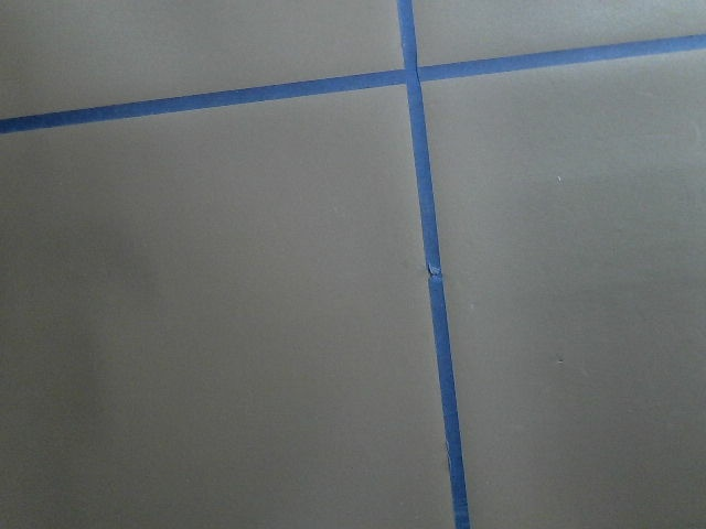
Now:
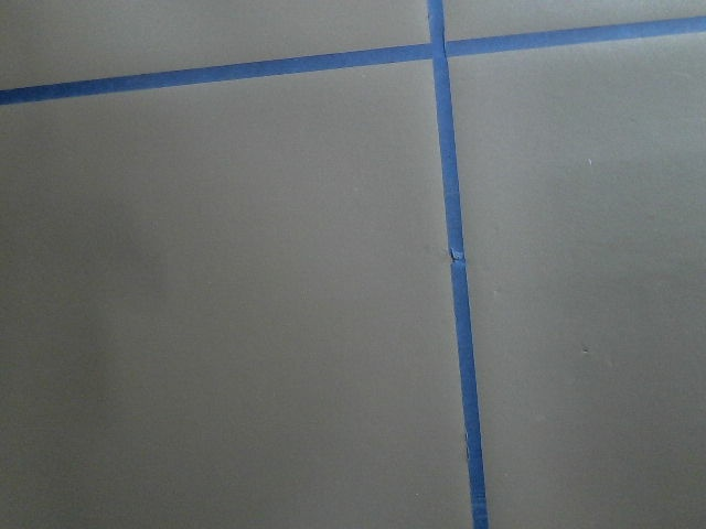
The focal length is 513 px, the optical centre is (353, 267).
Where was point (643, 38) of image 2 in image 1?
[607, 60]
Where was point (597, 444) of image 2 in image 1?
[574, 452]
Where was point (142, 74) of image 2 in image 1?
[131, 103]
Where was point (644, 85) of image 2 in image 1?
[609, 105]
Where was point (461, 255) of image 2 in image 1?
[438, 270]
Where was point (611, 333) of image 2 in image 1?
[585, 343]
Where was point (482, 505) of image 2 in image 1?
[464, 513]
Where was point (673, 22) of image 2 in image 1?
[635, 45]
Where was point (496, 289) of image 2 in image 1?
[473, 302]
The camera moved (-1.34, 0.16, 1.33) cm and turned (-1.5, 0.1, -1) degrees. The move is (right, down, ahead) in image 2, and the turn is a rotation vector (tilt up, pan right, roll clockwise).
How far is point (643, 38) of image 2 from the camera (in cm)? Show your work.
Same point in image 1: (607, 60)
Lens distortion: small
Corrected for the turn = (607, 60) rotated by (1.5, -0.1, 1) degrees = (612, 49)
Disparity in x = 612 - 643 = -31 px
Pixels from centre = 612 - 353 = 259 px
Depth = (focal length * move right - pixels from centre * move ahead) / disparity = (513 * (-1.34) - 259 * 1.33) / (-31) = (-687.42 - 344.47) / (-31) = -1031.89 / (-31) = 33.3 cm
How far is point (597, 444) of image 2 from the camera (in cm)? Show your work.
Same point in image 1: (574, 452)
Lens distortion: small
Corrected for the turn = (574, 452) rotated by (1.5, -0.1, 1) degrees = (568, 441)
Disparity in x = 568 - 597 = -29 px
Pixels from centre = 568 - 353 = 215 px
Depth = (focal length * move right - pixels from centre * move ahead) / disparity = (513 * (-1.34) - 215 * 1.33) / (-29) = (-687.42 - 285.95) / (-29) = -973.37 / (-29) = 33.6 cm
